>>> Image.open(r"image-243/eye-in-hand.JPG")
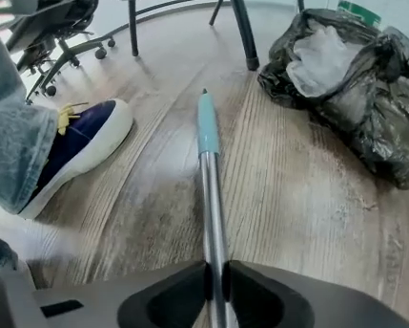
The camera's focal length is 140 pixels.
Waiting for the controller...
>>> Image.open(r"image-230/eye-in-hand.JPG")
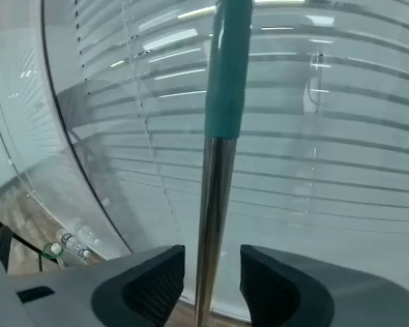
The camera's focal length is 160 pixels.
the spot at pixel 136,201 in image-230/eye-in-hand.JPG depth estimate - 0.300 meters
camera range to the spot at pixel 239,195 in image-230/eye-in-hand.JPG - 0.193 meters
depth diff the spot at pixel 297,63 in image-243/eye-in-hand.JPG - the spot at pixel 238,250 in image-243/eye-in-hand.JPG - 0.034 meters
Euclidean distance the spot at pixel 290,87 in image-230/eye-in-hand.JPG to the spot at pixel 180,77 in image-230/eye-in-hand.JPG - 0.111 meters
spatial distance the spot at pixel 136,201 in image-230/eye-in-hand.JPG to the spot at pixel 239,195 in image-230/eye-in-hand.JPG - 0.213 meters
